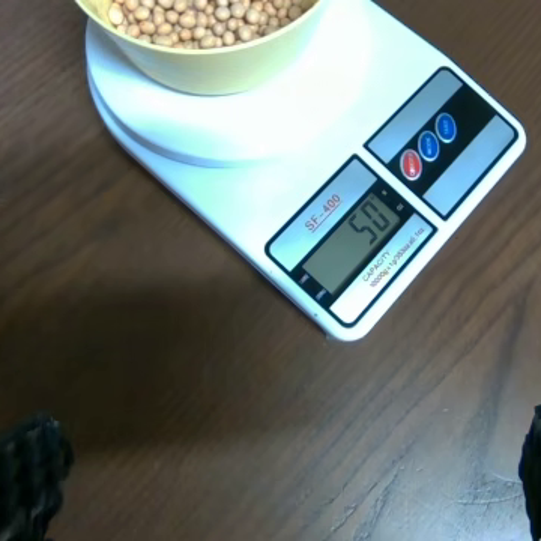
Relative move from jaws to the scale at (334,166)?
Right 1.7 cm; up 1.3 cm; forward 16.5 cm
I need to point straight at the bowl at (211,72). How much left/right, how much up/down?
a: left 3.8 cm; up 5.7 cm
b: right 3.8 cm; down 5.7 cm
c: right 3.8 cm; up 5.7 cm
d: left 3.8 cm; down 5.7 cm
a
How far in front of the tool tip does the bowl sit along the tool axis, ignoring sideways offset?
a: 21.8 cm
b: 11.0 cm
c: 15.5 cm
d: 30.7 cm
c
